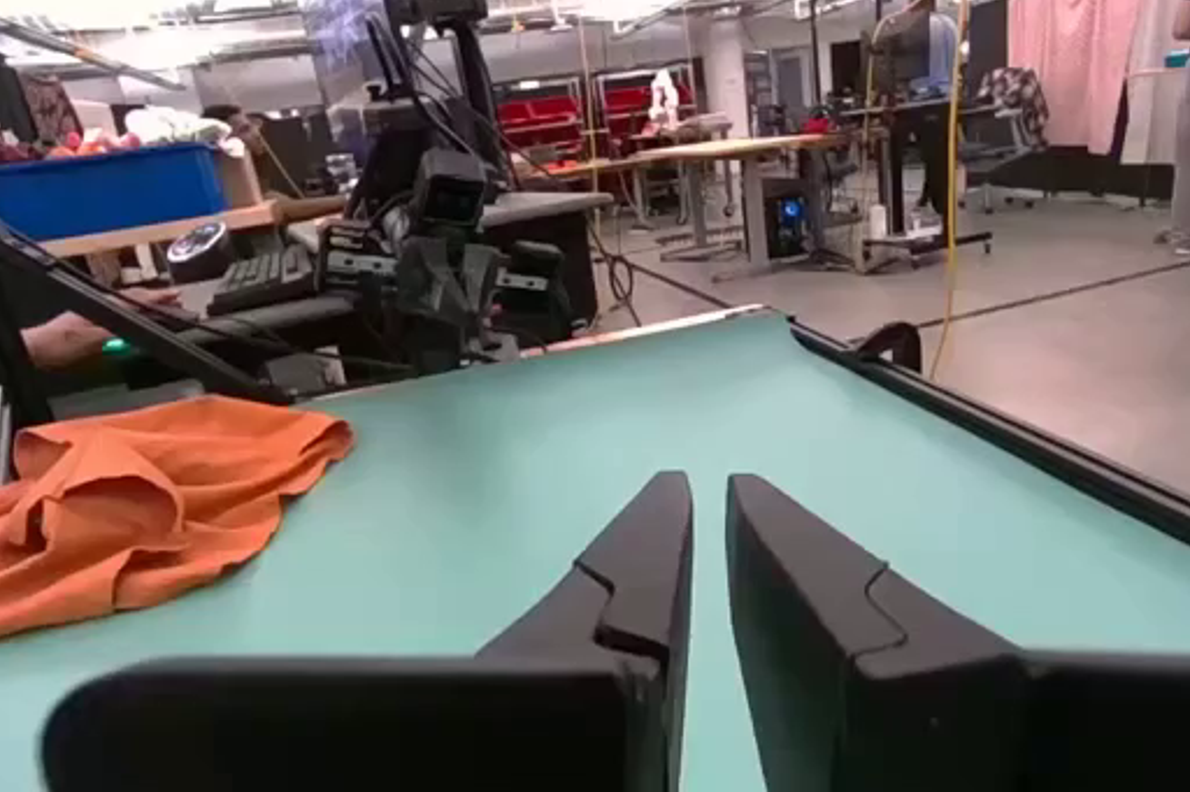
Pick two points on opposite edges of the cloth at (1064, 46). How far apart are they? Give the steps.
Physical span ~ 56.4 cm
Edge pixels: (1008, 36), (1125, 58)
Apparent span = sqrt((1125 - 1008)**2 + (58 - 36)**2) = 119 px
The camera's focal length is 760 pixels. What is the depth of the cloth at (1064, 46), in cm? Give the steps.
Depth = focal length * physical span / apparent span = 760 * 56.4 / 119 = 360.2 cm
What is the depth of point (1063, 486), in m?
0.422
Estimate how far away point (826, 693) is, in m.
0.069
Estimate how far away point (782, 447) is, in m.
0.510
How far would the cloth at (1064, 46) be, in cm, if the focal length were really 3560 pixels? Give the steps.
Depth = focal length * physical span / apparent span = 3560 * 56.4 / 119 = 1687.3 cm
